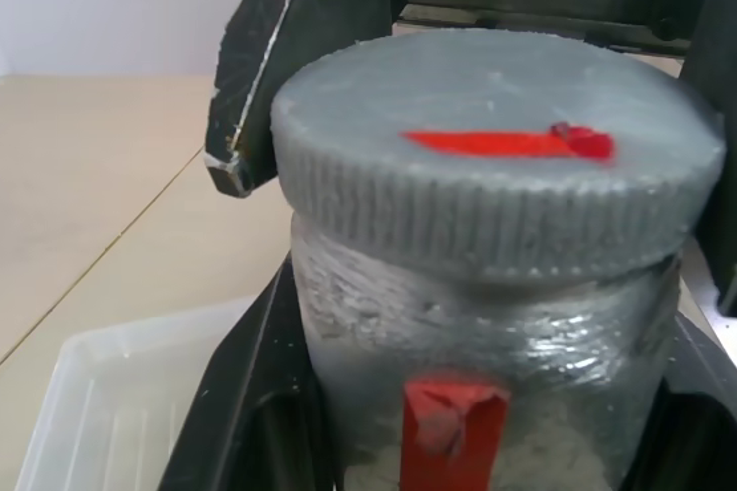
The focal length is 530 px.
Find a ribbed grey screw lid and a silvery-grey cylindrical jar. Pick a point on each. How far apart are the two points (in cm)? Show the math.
Ribbed grey screw lid: at (418, 207), depth ~ 4.9 cm
Silvery-grey cylindrical jar: at (428, 289), depth ~ 5.3 cm
Gap in the image plane ~ 0.8 cm
Depth gap = 5.3 - 4.9 = 0.4 cm
Distance = sqrt(gap in the image plane**2 + depth gap**2) = sqrt(0.8**2 + 0.4**2) = 0.9 cm
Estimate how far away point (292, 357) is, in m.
0.063
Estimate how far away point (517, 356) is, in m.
0.053
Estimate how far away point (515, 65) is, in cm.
6.3
